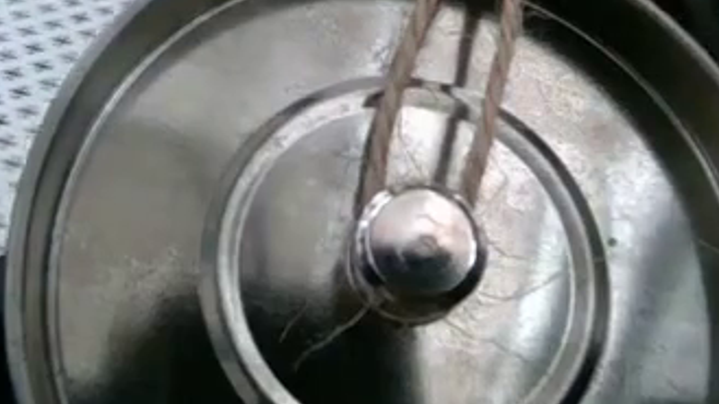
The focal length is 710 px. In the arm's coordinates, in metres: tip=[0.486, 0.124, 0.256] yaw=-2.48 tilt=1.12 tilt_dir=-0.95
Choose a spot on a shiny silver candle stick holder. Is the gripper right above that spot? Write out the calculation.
Shiny silver candle stick holder: pixel (414, 245)
Going straight down, the gripper lands at: (370, 242)
Gap right in the image ≈ -0.002 m
Gap up in the image ≈ -0.022 m
Image right, in the arm's axes = (cos(yaw), sin(yaw)) = (cos(-2.48), sin(-2.48)) = (-0.789, -0.614)
Image up, in the arm's axes = (-sin(yaw), cos(yaw)) = (0.614, -0.789)
Move = gap right × image right + gap up × image up = -0.002 × (-0.789, -0.614) + (-0.022) × (0.614, -0.789) = (-0.012, 0.019) m
Target = tip + move = (0.486, 0.124) + (-0.012, 0.019) = (0.474, 0.143) m
Distance to move = √((-0.012)² + 0.019²) = 0.022 m
Lined up (within 0.02 m)? 0.022 ≥ 0.02, so no
